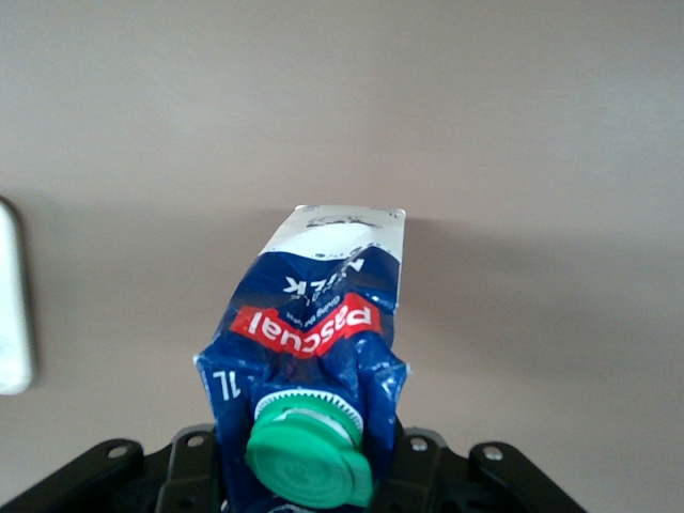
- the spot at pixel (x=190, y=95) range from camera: 36.9 centimetres.
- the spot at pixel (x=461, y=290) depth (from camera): 38.4 centimetres.
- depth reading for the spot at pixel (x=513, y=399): 40.4 centimetres.
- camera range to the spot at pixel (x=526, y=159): 35.2 centimetres.
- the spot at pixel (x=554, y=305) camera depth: 37.8 centimetres.
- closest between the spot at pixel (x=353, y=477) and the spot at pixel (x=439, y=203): The spot at pixel (x=353, y=477).
